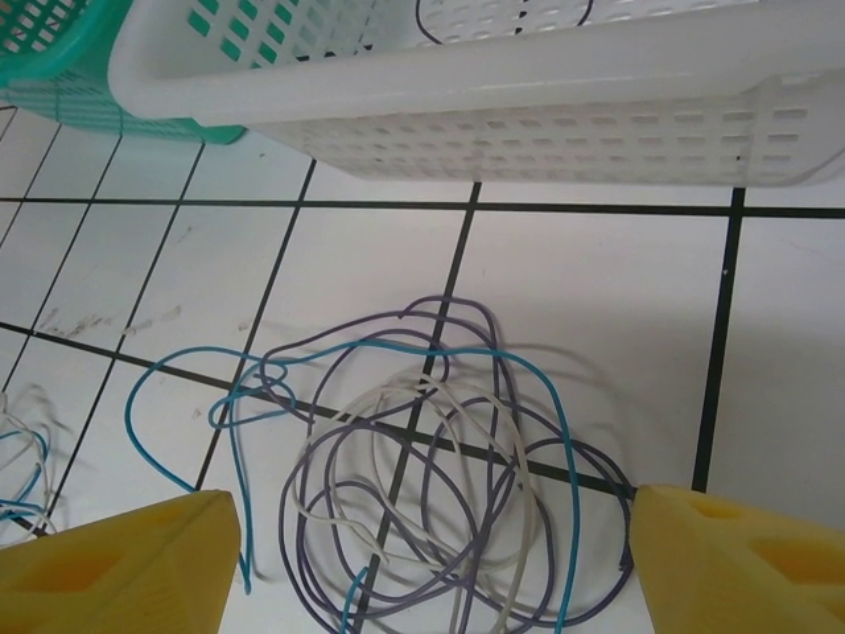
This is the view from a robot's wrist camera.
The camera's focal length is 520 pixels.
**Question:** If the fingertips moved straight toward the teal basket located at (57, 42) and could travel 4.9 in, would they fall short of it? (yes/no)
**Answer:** yes

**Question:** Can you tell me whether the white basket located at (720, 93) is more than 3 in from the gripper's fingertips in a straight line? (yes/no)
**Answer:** yes

